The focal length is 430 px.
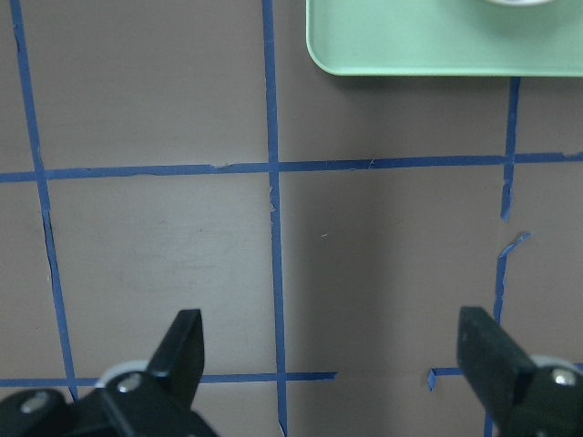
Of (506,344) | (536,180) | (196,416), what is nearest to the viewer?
(196,416)

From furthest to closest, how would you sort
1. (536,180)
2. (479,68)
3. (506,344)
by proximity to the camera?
1. (536,180)
2. (479,68)
3. (506,344)

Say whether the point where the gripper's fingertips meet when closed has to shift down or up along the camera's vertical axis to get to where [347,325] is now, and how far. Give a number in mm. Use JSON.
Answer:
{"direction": "down", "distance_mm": 81}

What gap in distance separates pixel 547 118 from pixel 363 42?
199mm

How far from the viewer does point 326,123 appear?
1.394 ft

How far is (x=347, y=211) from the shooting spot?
443 mm

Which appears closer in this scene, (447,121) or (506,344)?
(506,344)

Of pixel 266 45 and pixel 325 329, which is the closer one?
pixel 266 45

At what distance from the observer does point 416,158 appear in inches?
17.01

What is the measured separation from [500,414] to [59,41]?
18.40 inches

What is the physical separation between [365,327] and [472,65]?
0.291 m

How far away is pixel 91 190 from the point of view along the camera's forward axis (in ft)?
1.437

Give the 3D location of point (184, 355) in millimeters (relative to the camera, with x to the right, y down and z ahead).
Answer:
(-33, 40, 123)

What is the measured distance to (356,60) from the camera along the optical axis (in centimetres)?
41.1

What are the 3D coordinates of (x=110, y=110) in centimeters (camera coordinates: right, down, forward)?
(-18.7, -10.6, 42.2)

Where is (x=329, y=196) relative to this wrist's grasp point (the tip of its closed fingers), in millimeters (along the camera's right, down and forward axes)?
(20, -60, 281)

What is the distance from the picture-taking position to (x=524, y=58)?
410 mm

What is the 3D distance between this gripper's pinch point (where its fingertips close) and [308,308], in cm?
31.2

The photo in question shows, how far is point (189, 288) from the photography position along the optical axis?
0.458 m

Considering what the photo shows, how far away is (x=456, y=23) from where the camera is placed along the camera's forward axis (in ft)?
1.325

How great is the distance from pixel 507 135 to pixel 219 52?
29.7 centimetres

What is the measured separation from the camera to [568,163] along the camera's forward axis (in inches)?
17.03

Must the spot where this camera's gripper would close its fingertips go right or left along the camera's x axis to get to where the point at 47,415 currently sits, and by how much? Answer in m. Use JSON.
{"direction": "left", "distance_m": 0.065}

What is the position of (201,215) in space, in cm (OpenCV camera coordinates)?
(-10.1, -0.2, 44.3)

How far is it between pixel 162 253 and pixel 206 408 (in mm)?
190

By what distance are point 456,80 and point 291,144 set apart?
0.173 meters

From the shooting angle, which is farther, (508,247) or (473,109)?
(508,247)
